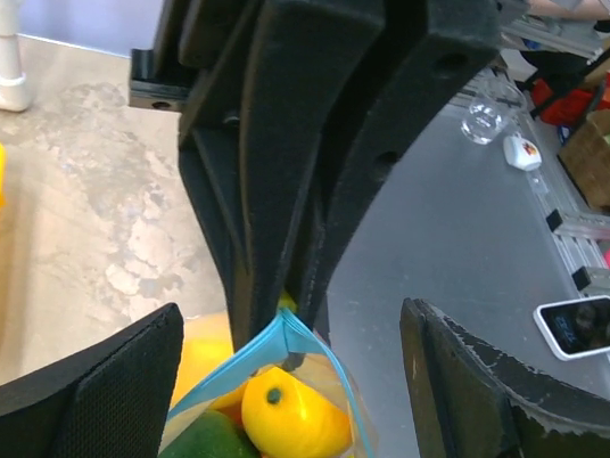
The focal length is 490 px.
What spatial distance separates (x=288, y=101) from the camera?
0.340ft

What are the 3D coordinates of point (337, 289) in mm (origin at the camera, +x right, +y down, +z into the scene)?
(40, 73, 590)

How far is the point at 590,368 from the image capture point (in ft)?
2.049

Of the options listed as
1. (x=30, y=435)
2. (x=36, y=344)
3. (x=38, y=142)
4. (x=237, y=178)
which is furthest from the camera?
(x=38, y=142)

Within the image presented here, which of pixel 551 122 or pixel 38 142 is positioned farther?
pixel 551 122

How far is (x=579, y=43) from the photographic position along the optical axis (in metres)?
1.269

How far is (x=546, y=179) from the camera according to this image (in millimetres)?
869

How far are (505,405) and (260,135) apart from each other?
0.072 meters

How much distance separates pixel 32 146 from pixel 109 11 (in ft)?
0.929

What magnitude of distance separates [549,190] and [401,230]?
0.339 m

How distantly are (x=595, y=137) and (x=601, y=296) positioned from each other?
197.4cm

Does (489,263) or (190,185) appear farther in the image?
(489,263)

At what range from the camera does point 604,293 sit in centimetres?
70.5

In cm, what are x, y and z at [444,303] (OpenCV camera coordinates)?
(18.0, 9.6, 62.4)

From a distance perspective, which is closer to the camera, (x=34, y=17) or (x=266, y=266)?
(x=266, y=266)

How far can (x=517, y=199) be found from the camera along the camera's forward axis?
2.639ft

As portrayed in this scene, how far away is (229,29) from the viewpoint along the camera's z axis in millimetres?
110

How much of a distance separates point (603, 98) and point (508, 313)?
2528mm

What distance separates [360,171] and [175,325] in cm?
6.1

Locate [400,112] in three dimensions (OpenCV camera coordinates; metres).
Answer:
(0.022, -0.027, 0.112)

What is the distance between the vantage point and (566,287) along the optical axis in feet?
2.316

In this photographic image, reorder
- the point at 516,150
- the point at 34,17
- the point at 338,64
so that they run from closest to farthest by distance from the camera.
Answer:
the point at 338,64 → the point at 34,17 → the point at 516,150

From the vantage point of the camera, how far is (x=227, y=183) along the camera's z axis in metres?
0.148
